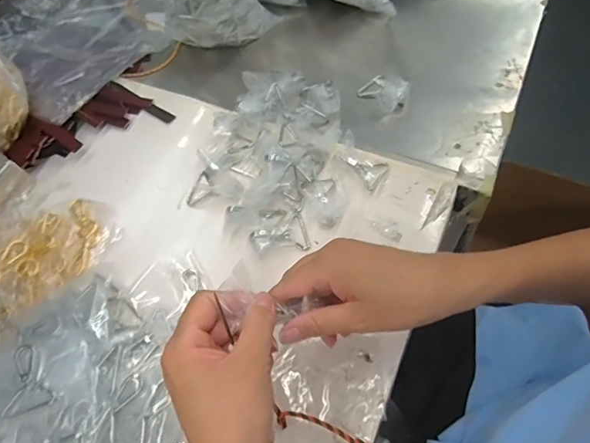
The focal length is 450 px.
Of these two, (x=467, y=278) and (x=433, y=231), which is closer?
(x=467, y=278)

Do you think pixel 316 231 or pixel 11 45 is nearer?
pixel 316 231

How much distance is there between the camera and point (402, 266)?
0.344 meters

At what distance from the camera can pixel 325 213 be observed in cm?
49.2

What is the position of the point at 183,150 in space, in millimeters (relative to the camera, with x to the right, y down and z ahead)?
(-139, -90, 575)

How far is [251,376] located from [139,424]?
0.498 ft

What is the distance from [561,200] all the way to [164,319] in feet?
3.022

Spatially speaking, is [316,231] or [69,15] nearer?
[316,231]

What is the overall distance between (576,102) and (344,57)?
120.5 centimetres

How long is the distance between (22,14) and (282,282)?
60.5 centimetres

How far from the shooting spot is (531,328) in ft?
1.672

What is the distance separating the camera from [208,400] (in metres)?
0.300

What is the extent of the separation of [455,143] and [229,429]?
0.415 metres

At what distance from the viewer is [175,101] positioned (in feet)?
1.999

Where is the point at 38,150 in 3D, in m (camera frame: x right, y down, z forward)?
(-0.313, -0.086, 0.569)

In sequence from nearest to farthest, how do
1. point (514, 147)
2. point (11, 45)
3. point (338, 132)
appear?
1. point (338, 132)
2. point (11, 45)
3. point (514, 147)

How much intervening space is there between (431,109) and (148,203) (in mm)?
380

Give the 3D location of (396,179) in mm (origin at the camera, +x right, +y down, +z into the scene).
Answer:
(122, -50, 523)

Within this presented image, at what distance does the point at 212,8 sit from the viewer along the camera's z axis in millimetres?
595

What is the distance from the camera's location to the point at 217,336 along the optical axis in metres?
0.354

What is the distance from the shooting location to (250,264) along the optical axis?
500mm

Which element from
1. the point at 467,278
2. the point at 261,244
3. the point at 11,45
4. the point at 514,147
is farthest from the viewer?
the point at 514,147

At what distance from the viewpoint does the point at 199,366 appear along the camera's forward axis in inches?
12.31
